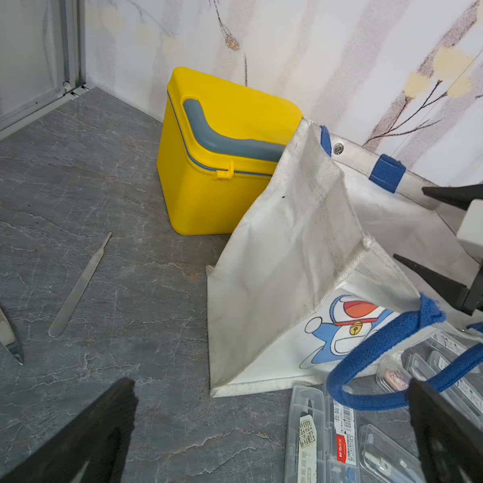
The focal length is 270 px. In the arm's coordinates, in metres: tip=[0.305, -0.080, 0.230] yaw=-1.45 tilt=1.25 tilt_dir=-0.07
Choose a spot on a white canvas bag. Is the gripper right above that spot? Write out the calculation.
White canvas bag: at (308, 285)
Where the gripper would land: (151, 455)
Offset right in the picture ≈ 0.052 m
Offset up in the picture ≈ 0.078 m
Picture right, in the arm's axes = (cos(yaw), sin(yaw)) = (cos(-1.45), sin(-1.45)) = (0.121, -0.993)
Picture up, in the arm's axes = (-sin(yaw), cos(yaw)) = (0.993, 0.121)
Move = offset right × picture right + offset up × picture up = 0.052 × (0.121, -0.993) + 0.078 × (0.993, 0.121) = (0.084, -0.042) m
New position = tip + move = (0.305, -0.080) + (0.084, -0.042) = (0.389, -0.122) m
Length of the move = √(0.084² + (-0.042)²) = 0.094 m
Lined up (within 0.02 m)? 0.094 ≥ 0.02, so no
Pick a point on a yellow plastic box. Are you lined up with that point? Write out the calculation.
Yellow plastic box: at (228, 126)
Where the gripper would land: (151, 455)
Offset right in the picture ≈ -0.021 m (as if seen from straight overhead; perspective puts the point's pixel right of the landing spot)
Offset up in the picture ≈ 0.268 m
Picture right, in the arm's axes = (cos(yaw), sin(yaw)) = (cos(-1.45), sin(-1.45)) = (0.121, -0.993)
Picture up, in the arm's axes = (-sin(yaw), cos(yaw)) = (0.993, 0.121)
Move = offset right × picture right + offset up × picture up = -0.021 × (0.121, -0.993) + 0.268 × (0.993, 0.121) = (0.264, 0.053) m
New position = tip + move = (0.305, -0.080) + (0.264, 0.053) = (0.569, -0.027) m
Length of the move = √(0.264² + 0.053²) = 0.269 m
Lined up (within 0.02 m)? 0.269 ≥ 0.02, so no
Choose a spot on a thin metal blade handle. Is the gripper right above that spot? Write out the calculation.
Thin metal blade handle: at (64, 316)
Where the gripper would land: (151, 455)
Offset right in the picture ≈ -0.109 m
Offset up in the picture ≈ 0.097 m
Picture right, in the arm's axes = (cos(yaw), sin(yaw)) = (cos(-1.45), sin(-1.45)) = (0.121, -0.993)
Picture up, in the arm's axes = (-sin(yaw), cos(yaw)) = (0.993, 0.121)
Move = offset right × picture right + offset up × picture up = -0.109 × (0.121, -0.993) + 0.097 × (0.993, 0.121) = (0.083, 0.120) m
New position = tip + move = (0.305, -0.080) + (0.083, 0.120) = (0.388, 0.040) m
Length of the move = √(0.083² + 0.120²) = 0.146 m
Lined up (within 0.02 m)? 0.146 ≥ 0.02, so no
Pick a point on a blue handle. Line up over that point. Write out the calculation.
Blue handle: at (410, 320)
Where the gripper would land: (151, 455)
Offset right in the picture ≈ 0.110 m
Offset up in the picture ≈ 0.055 m
Picture right, in the arm's axes = (cos(yaw), sin(yaw)) = (cos(-1.45), sin(-1.45)) = (0.121, -0.993)
Picture up, in the arm's axes = (-sin(yaw), cos(yaw)) = (0.993, 0.121)
Move = offset right × picture right + offset up × picture up = 0.110 × (0.121, -0.993) + 0.055 × (0.993, 0.121) = (0.068, -0.103) m
New position = tip + move = (0.305, -0.080) + (0.068, -0.103) = (0.373, -0.183) m
Length of the move = √(0.068² + (-0.103)²) = 0.123 m
Lined up to begin with (within 0.02 m)? 0.123 ≥ 0.02, so no
